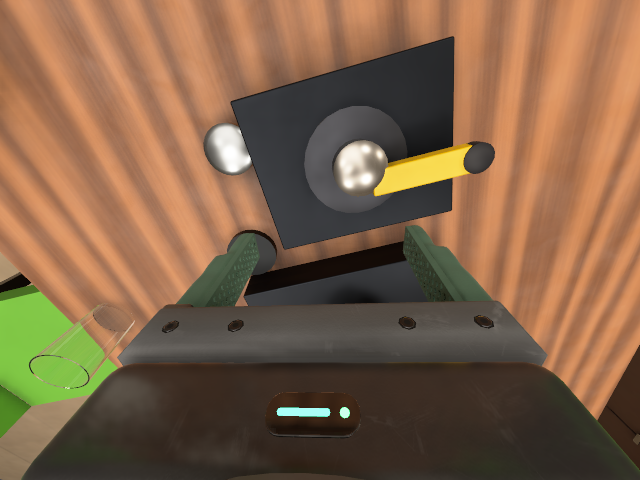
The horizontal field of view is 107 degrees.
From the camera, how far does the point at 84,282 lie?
0.369 m

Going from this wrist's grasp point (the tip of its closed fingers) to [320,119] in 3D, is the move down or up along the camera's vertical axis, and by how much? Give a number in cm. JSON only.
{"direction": "up", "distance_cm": 11.4}

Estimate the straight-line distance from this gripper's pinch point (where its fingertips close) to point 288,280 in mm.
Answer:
186

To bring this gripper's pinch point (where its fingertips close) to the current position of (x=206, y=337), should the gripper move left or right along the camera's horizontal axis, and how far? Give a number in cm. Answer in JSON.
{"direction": "left", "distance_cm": 3.9}

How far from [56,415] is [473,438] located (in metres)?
3.056

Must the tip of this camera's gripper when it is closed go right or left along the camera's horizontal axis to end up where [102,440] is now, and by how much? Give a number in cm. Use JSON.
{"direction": "left", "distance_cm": 4.9}

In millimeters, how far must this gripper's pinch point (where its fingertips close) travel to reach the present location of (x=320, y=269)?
180

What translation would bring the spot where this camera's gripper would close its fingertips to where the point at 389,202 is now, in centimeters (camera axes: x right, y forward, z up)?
(7.0, 9.8, 4.3)

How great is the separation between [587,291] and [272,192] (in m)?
0.555

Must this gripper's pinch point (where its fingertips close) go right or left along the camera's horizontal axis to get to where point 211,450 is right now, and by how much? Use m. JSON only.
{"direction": "left", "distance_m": 0.026}

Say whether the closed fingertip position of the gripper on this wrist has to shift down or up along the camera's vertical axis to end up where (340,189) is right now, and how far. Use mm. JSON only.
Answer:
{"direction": "up", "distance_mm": 52}

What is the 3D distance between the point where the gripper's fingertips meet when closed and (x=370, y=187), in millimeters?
77

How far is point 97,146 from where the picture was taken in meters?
0.281

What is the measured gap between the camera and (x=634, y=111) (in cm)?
28.2

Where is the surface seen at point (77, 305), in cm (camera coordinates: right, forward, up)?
(-39.8, 38.9, -10.7)

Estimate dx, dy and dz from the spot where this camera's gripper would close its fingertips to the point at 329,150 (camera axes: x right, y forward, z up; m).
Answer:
(0.003, 0.056, 0.084)

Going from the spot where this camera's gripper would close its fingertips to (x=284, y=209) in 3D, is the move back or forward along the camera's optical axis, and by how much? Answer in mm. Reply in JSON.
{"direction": "forward", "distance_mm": 98}

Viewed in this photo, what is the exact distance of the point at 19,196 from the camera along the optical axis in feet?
1.001

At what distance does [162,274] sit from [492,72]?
504 mm

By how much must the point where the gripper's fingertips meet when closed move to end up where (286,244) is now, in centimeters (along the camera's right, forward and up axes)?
(-4.6, 11.8, -0.4)
